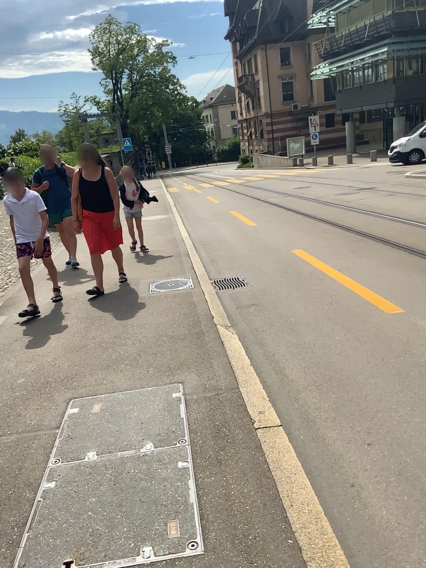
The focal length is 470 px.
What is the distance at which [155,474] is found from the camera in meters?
2.24

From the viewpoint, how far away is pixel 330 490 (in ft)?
7.01

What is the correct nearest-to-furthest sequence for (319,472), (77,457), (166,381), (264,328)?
(319,472) < (77,457) < (166,381) < (264,328)

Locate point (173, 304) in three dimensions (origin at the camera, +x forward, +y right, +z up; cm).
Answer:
(476, -39, -26)

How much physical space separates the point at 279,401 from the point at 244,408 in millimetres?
294

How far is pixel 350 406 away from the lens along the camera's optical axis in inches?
109

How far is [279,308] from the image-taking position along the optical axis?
4.51 metres

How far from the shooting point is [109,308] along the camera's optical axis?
476cm

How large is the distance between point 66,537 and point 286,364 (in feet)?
6.36

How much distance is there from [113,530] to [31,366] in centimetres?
194

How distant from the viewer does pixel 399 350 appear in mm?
3369

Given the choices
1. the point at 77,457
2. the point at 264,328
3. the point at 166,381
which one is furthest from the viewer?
the point at 264,328

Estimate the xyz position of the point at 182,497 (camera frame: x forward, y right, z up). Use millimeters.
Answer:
(2078, -133, -966)

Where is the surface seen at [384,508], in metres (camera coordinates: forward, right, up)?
(2.01, 0.73, -0.98)

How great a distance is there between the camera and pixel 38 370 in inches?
137

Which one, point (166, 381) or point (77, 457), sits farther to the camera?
point (166, 381)

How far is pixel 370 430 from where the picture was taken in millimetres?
2525

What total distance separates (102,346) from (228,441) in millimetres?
1721

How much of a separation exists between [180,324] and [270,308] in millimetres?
916

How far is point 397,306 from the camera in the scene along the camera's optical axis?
13.9ft

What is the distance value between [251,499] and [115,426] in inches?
38.8

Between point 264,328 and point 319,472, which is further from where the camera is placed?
point 264,328
